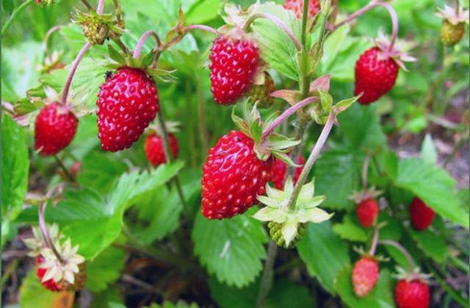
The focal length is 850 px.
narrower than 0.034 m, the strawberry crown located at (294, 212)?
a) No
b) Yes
b
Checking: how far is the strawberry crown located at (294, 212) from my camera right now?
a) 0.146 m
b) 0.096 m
a
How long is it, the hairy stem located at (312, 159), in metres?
0.017 m
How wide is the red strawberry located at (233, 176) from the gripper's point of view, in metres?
0.011 m
